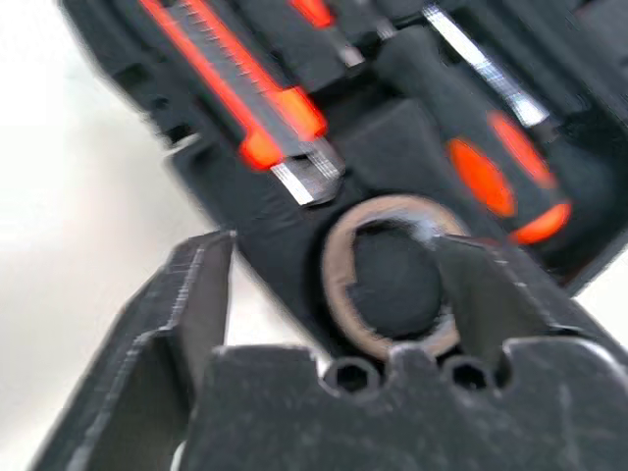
[request] Between point column 401, row 94 and point column 352, row 173, how far is it? Report lengths in centimetres. A rough figure will do.
[reply] 4 cm
[request] Camera distance of point column 18, row 35?
A: 28 cm
B: 15 cm
[reply] B
[request] Need the closer of point column 289, row 287 and point column 401, row 94 to the camera.
A: point column 289, row 287
B: point column 401, row 94
[reply] A
[request] What is the depth value of point column 301, row 71?
A: 9 cm
B: 6 cm
C: 14 cm
[reply] C
[request] From the camera, how far is point column 352, row 173?
A: 13 cm
B: 8 cm
[reply] A
